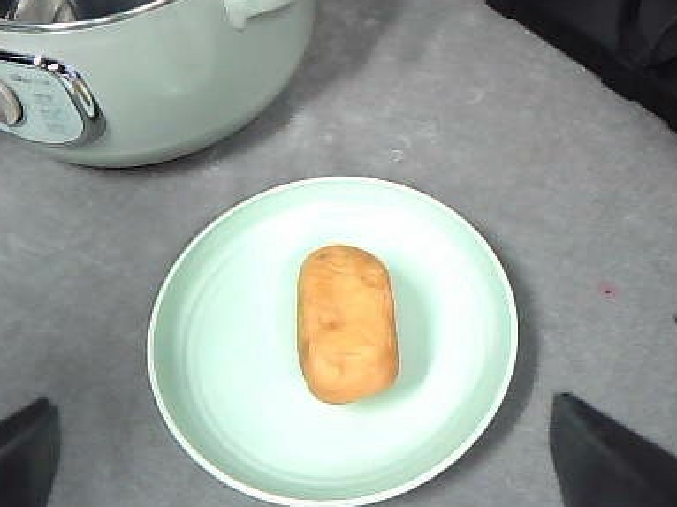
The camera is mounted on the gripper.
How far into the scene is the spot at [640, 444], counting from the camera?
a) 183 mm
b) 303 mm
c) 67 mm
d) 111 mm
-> d)
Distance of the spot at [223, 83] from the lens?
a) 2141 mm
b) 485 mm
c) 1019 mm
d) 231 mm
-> b)
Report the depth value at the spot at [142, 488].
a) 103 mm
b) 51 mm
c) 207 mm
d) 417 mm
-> d)
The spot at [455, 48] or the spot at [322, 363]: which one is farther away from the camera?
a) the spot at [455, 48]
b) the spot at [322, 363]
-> a)
